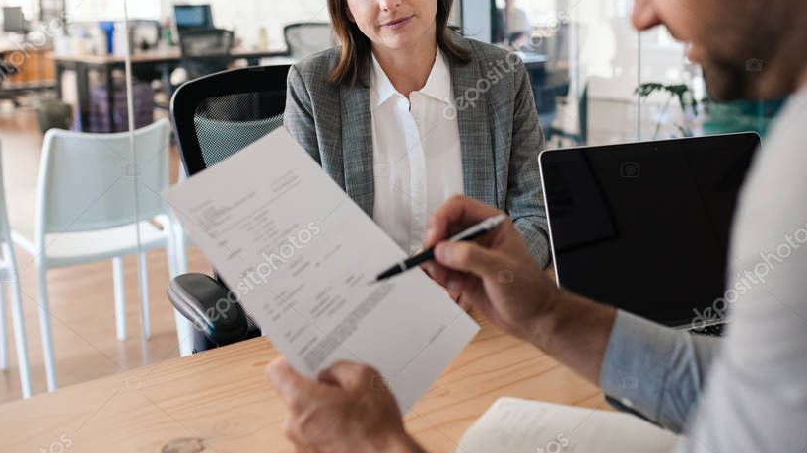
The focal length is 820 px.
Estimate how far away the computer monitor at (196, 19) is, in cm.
316.2
